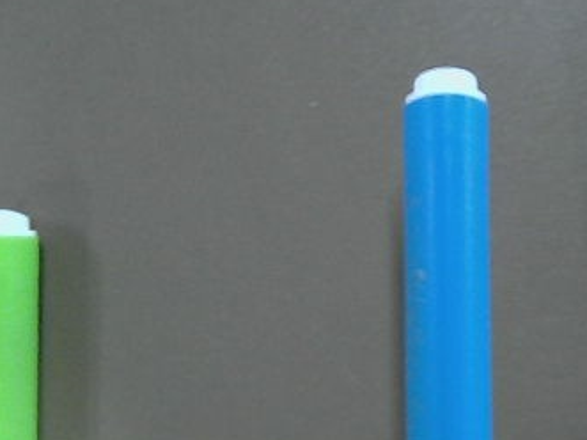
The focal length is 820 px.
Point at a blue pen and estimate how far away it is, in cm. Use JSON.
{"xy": [447, 112], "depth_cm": 13.6}
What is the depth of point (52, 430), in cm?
19.7
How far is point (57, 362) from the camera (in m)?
0.198
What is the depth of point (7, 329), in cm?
18.8
